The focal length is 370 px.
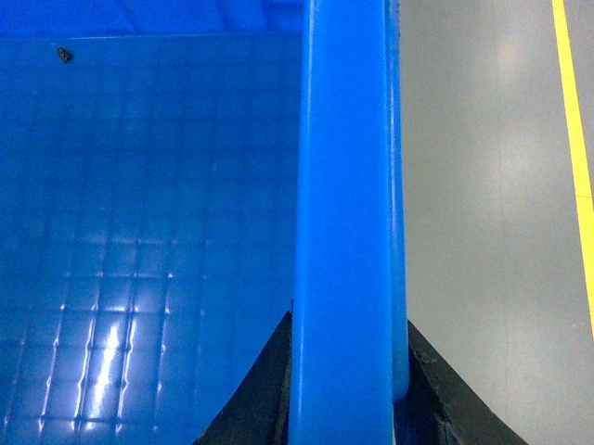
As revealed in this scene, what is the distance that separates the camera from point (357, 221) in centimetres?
6.7

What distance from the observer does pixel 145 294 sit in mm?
227

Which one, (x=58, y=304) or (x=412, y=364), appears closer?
(x=412, y=364)

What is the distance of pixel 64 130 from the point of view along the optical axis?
0.827 feet

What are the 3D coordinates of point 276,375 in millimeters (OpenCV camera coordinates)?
(-5, 27, 69)

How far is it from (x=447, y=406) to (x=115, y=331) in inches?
8.34

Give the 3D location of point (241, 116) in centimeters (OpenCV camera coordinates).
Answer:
(-4.1, -7.6, 24.7)

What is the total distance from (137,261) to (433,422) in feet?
0.68

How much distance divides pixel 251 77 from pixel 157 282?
14.8 centimetres

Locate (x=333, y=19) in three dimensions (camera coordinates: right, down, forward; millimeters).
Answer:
(6, -40, 70)

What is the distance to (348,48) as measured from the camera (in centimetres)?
7.1

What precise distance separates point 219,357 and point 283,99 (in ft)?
0.55

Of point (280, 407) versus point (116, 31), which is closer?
point (280, 407)

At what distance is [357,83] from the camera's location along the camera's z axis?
0.07m

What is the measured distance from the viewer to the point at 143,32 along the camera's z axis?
26.1cm

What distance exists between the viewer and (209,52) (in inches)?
10.07

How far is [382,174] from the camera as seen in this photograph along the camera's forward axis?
0.07 m

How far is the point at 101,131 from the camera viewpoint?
0.822 ft

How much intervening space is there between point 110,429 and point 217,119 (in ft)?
0.65

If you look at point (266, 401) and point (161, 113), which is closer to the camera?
point (266, 401)

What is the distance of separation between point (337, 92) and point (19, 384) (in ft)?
0.85
